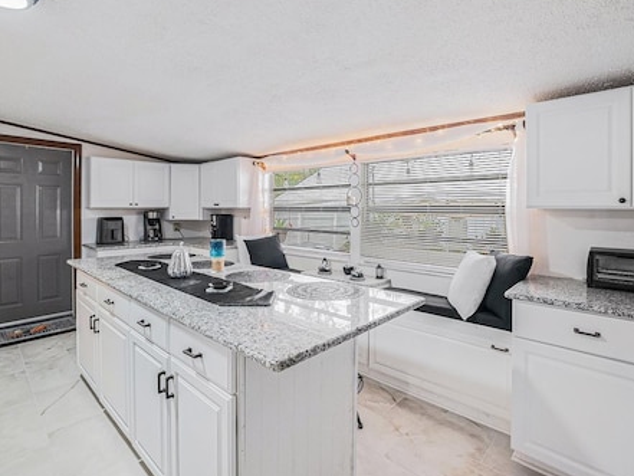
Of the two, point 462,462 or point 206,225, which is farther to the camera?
point 206,225

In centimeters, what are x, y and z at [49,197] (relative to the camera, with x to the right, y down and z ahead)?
(-317, -50, 400)

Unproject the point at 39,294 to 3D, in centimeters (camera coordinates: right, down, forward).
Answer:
(-322, 63, 400)

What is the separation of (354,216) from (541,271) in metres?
1.71

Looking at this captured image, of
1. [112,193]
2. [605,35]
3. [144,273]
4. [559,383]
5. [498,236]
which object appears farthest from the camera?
[112,193]

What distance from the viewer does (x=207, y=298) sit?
5.35ft

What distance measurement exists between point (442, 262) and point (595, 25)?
1903mm

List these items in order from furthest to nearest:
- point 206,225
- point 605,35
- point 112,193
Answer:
point 206,225
point 112,193
point 605,35

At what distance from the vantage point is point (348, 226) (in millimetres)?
3644

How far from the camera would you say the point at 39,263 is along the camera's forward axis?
13.1 ft

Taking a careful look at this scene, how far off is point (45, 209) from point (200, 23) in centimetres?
366

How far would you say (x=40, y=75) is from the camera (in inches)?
92.0

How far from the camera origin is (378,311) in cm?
147

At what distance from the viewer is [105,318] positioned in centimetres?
213

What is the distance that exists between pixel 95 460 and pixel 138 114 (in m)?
2.59

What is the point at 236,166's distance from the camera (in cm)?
430

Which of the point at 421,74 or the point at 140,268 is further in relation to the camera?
the point at 140,268

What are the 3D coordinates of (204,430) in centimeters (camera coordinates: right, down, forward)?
(-42, 72, 132)

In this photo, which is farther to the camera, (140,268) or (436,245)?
(436,245)

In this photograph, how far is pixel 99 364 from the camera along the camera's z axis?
2.27m

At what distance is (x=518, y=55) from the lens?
1.59m

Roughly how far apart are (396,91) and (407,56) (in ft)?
1.46

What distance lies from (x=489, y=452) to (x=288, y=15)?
255 cm
